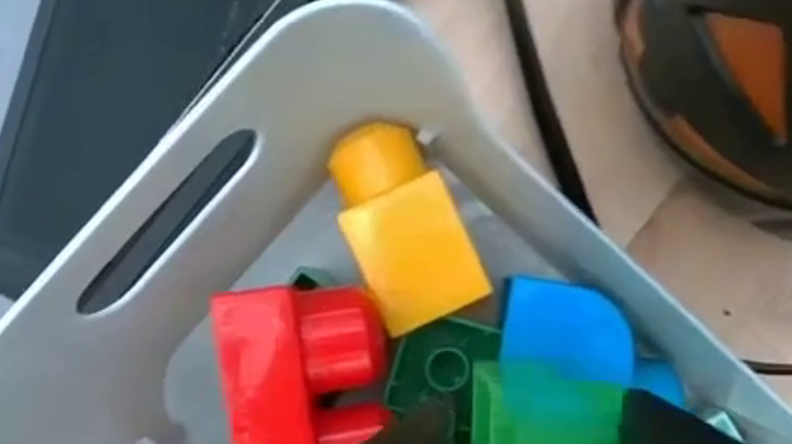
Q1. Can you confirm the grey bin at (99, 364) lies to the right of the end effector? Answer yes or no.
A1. no

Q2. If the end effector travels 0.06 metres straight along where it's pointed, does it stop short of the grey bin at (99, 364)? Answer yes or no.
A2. no

